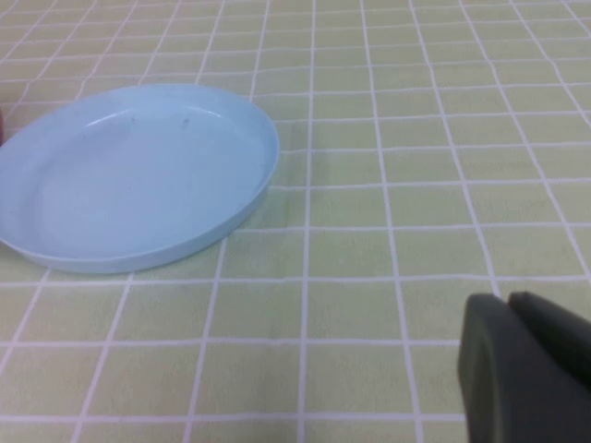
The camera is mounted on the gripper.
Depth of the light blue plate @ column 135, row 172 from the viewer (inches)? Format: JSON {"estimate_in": 16.3}
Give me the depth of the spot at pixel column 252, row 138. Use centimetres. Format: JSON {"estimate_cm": 43.4}
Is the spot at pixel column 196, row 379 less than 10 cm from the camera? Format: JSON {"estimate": false}
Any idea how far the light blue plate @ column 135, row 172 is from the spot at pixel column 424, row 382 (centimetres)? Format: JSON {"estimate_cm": 25.8}
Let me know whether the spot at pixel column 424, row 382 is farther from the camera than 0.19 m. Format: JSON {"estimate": true}
